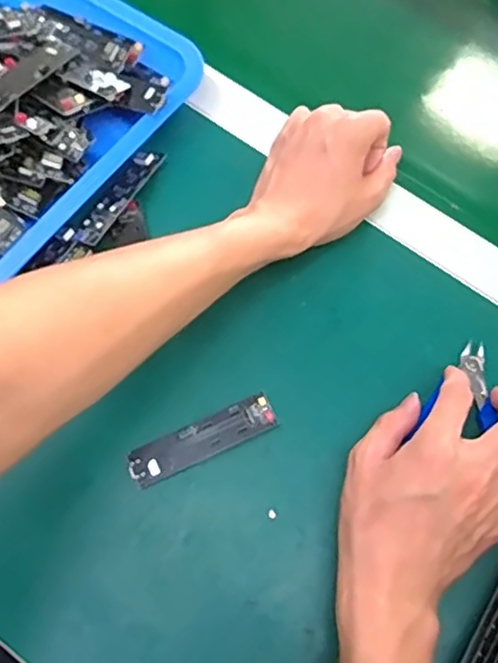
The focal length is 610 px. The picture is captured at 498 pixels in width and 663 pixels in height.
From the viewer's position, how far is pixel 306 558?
14.03 inches

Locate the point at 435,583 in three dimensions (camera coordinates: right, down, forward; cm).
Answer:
(9.9, 13.3, 31.5)

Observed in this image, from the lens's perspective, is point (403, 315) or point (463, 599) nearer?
point (463, 599)

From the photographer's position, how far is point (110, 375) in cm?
31.4

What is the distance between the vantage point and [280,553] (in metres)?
0.357

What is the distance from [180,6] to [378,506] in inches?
48.94

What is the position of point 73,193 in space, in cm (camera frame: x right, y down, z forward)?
(-11.3, -9.0, 41.1)

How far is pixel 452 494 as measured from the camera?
315 mm

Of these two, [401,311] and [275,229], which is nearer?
[275,229]

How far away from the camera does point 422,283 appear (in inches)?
16.67

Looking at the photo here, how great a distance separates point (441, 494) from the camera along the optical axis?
315 mm

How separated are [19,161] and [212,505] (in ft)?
0.851

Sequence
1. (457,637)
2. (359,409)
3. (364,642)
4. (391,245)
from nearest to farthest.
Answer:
(364,642) < (457,637) < (359,409) < (391,245)

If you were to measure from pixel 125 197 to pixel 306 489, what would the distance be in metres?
0.235

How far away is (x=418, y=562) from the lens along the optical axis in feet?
1.020

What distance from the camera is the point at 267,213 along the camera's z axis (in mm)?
390

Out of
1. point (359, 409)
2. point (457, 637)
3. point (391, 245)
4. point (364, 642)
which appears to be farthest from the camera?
point (391, 245)

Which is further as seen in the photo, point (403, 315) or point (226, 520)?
point (403, 315)

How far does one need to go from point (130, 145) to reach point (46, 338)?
203 mm

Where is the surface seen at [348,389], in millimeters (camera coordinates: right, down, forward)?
(66, 38, 396)

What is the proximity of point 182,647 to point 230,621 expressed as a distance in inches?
1.15

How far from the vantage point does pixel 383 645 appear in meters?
0.293

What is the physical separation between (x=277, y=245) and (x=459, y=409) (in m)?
0.148
